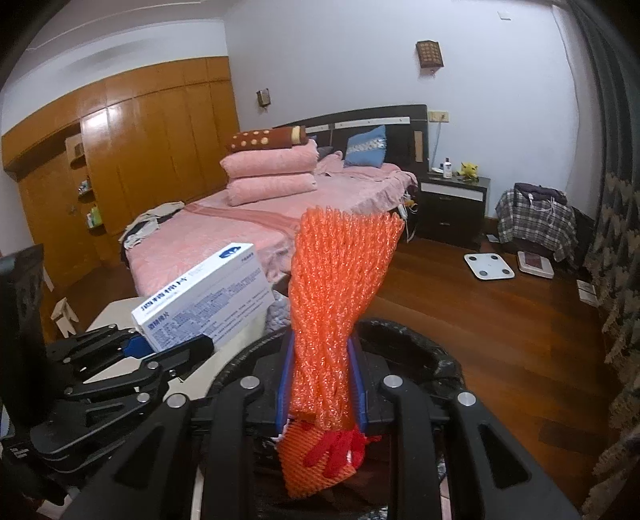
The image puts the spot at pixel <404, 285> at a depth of 51.3 in.
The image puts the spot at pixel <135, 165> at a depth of 87.9 in.
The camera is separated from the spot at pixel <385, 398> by 2.9 in.
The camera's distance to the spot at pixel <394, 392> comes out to 2.8 in.
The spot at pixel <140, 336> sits 5.5 in from the camera.
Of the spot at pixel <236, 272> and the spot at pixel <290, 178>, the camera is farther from the spot at pixel <290, 178>.
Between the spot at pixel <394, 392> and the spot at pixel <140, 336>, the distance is 6.6 in.
